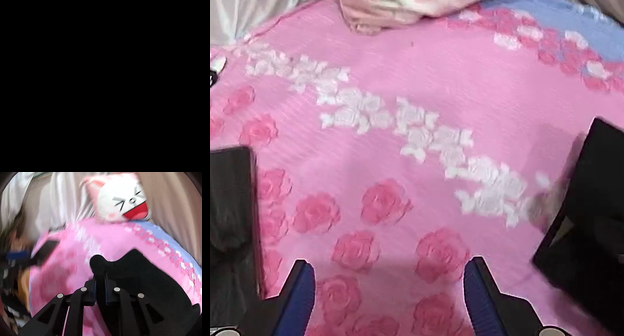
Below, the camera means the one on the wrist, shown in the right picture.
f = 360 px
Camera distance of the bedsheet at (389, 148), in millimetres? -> 291mm
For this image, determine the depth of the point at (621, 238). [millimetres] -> 202mm
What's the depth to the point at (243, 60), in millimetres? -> 380mm
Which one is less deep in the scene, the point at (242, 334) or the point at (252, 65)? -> the point at (242, 334)
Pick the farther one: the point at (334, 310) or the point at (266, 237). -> the point at (266, 237)
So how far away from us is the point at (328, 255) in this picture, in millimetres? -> 224mm
